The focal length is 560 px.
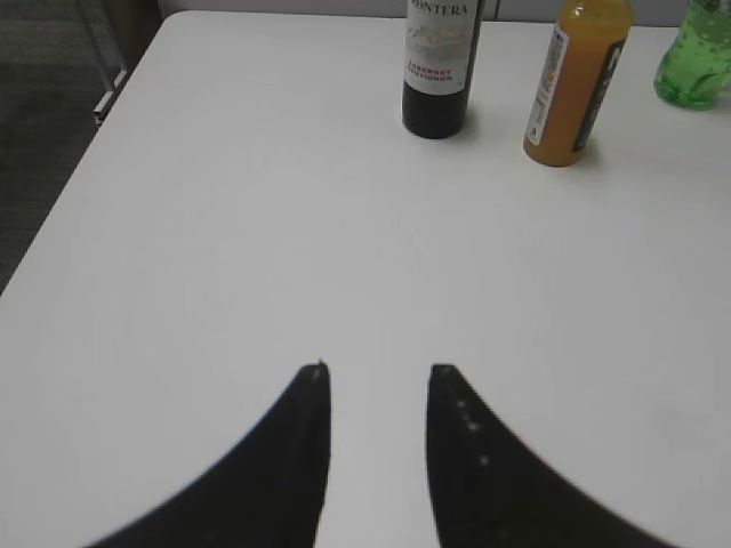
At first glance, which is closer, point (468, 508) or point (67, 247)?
point (468, 508)

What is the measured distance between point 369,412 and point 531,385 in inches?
3.95

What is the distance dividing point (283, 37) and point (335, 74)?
0.10 m

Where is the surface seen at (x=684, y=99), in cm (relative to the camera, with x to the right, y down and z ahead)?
(28.4, -14.2, 50.9)

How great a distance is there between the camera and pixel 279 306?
1.272ft

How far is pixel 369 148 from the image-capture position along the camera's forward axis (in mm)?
493

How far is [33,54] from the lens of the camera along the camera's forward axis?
1.81 metres

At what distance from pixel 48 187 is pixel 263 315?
4.143 ft

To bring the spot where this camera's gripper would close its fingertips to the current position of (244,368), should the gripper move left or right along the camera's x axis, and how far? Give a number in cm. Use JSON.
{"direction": "left", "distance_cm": 8.1}

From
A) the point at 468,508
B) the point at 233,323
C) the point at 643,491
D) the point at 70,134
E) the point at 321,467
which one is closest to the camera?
the point at 468,508

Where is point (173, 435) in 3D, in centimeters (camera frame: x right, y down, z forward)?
(-11.5, 10.4, 33.1)

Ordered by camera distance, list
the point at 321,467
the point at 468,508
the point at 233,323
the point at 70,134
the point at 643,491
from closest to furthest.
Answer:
the point at 468,508
the point at 321,467
the point at 643,491
the point at 233,323
the point at 70,134

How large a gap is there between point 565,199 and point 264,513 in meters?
0.42

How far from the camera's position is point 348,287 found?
39.6 centimetres

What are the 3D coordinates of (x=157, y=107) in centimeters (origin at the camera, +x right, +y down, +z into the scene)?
(-20.5, -14.5, 54.5)

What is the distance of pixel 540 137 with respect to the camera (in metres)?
0.46

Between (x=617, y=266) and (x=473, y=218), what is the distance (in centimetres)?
10.8

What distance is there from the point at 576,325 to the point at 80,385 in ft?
1.05

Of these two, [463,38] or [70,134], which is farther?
[70,134]

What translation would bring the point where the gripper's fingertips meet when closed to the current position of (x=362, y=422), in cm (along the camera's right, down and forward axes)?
(-0.6, 6.5, 21.2)

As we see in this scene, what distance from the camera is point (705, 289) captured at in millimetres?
385

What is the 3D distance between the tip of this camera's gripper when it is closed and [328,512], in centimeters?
21.0

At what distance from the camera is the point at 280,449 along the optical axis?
0.08m

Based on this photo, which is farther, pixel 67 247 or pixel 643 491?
pixel 67 247

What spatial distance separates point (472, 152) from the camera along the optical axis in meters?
0.48

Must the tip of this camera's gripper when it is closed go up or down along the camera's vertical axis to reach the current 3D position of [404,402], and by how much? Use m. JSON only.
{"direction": "down", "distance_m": 0.055}

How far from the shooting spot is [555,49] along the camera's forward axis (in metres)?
0.41
